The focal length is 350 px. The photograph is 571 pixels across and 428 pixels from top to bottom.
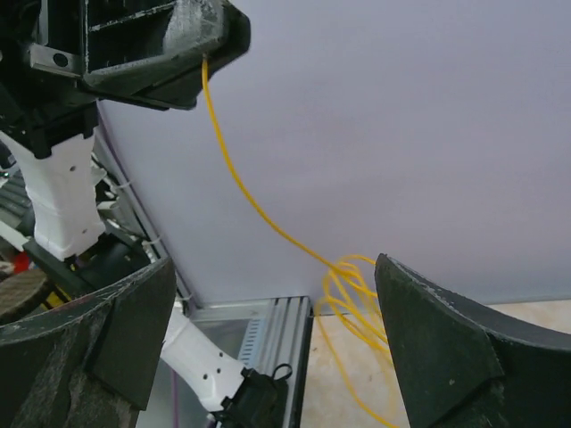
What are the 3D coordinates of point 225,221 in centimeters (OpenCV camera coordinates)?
(-12.4, 0.9, 72.1)

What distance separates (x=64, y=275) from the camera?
0.40 meters

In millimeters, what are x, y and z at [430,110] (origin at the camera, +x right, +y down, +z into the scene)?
(223, -165, 535)

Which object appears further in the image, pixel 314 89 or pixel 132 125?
pixel 132 125

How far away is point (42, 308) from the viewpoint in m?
1.44

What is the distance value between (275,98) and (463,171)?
1.096 ft

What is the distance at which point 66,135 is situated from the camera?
0.994ft

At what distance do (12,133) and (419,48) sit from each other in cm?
49.1

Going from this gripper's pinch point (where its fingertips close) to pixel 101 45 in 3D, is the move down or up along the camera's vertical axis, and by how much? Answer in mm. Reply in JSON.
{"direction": "up", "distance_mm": 98}

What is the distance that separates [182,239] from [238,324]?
227 millimetres

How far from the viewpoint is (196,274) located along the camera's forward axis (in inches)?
32.37

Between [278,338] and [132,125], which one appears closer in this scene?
[132,125]

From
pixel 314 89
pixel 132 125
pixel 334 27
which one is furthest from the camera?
pixel 132 125

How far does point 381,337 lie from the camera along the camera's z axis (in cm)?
64.2

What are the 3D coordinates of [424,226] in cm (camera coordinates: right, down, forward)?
(25.8, 1.7, 64.8)

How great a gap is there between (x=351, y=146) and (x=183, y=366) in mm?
421

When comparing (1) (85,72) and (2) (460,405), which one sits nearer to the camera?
(2) (460,405)

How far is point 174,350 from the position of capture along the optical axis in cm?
45.4

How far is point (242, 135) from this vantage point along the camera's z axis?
605 millimetres

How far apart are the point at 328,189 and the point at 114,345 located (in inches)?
22.41

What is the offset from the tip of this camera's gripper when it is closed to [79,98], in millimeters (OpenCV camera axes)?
(-139, -102, 91)

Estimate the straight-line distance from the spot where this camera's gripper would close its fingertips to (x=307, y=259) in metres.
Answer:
0.60

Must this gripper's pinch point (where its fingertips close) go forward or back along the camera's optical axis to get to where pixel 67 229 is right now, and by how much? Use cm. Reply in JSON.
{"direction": "forward", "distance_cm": 22.9}

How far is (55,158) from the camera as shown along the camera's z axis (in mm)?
309

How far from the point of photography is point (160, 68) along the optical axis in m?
0.14

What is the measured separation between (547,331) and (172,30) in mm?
153

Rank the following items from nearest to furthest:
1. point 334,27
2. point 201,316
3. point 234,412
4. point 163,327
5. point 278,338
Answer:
point 163,327 < point 234,412 < point 334,27 < point 278,338 < point 201,316
